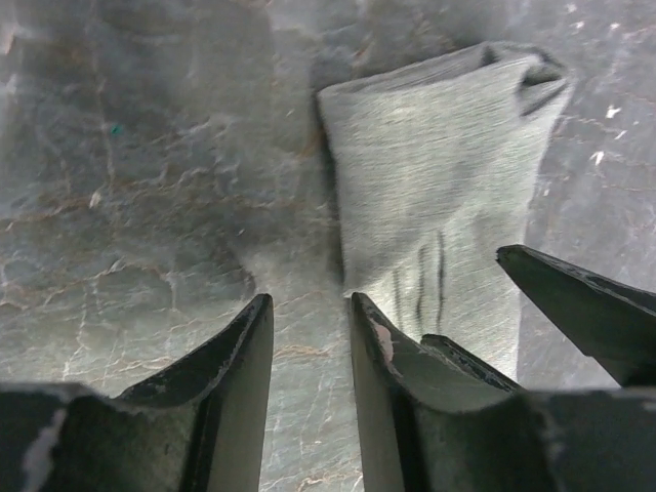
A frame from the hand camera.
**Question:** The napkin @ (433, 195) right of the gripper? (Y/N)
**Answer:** Y

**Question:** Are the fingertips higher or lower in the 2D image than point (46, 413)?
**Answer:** higher

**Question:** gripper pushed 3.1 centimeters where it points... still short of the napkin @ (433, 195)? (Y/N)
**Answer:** N

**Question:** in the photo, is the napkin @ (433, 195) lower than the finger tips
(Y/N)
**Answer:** N

